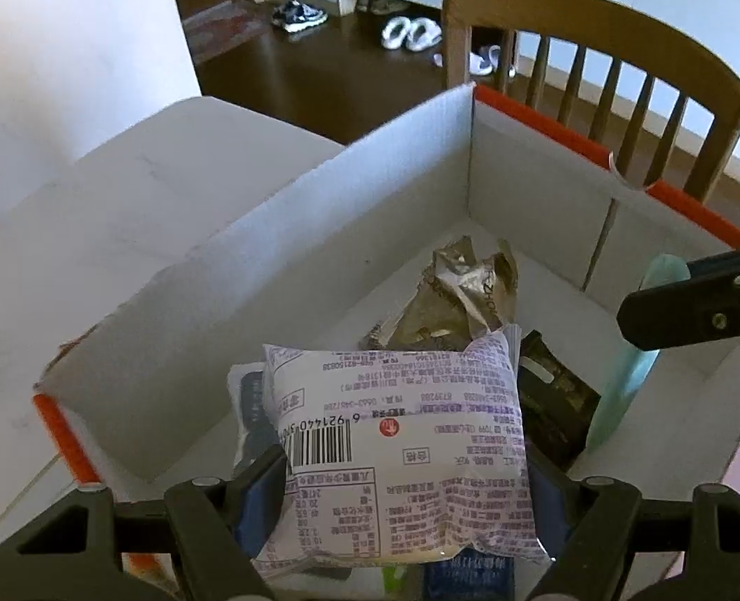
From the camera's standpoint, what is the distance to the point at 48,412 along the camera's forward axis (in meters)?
0.176

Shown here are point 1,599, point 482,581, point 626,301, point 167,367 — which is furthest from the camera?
point 167,367

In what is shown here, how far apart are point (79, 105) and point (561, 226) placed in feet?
3.635

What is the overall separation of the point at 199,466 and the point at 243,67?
7.374ft

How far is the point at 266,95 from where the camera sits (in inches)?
76.88

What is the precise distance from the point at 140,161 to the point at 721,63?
2.163 feet

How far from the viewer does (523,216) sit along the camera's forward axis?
317 millimetres

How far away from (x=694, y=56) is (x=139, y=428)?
2.263 ft

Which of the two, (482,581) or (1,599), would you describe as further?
(482,581)

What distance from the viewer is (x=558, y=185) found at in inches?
10.91

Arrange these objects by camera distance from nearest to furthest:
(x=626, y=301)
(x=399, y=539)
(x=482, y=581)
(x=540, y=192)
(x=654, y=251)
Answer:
(x=399, y=539) → (x=626, y=301) → (x=482, y=581) → (x=654, y=251) → (x=540, y=192)

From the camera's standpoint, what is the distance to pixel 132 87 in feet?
3.504

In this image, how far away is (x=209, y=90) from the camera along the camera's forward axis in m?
2.037

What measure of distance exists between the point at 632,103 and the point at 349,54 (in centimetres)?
120.6

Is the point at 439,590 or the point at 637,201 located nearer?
the point at 439,590

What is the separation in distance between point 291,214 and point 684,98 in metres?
0.593

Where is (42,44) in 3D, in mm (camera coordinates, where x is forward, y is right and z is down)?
(834, -688, -540)

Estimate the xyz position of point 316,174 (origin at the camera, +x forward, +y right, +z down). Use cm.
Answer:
(24.0, -2.5, -5.9)

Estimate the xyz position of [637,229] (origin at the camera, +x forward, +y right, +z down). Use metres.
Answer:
(0.251, 0.141, -0.039)

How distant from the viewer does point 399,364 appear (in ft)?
0.434

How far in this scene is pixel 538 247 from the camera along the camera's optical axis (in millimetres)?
324

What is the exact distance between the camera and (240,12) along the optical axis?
253.6cm
